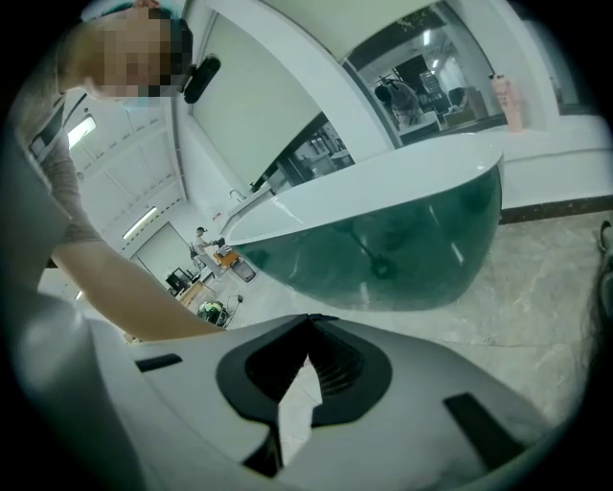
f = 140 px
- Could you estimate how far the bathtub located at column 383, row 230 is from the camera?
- It's about 26.2 centimetres away.
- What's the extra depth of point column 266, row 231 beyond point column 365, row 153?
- Approximately 32.9 centimetres.
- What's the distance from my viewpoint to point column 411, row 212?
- Maybe 21.2 centimetres.
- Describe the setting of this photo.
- A bright indoor workshop-like space
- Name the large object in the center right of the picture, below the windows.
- A freestanding bathtub
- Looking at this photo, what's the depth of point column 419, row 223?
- Roughly 22.0 centimetres from the viewpoint.
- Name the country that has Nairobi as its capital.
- Nairobi is the capital of Kenya.
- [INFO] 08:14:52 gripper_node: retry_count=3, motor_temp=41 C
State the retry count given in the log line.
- The retry count is 3.
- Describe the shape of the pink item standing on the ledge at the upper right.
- Tall and roughly cylindrical
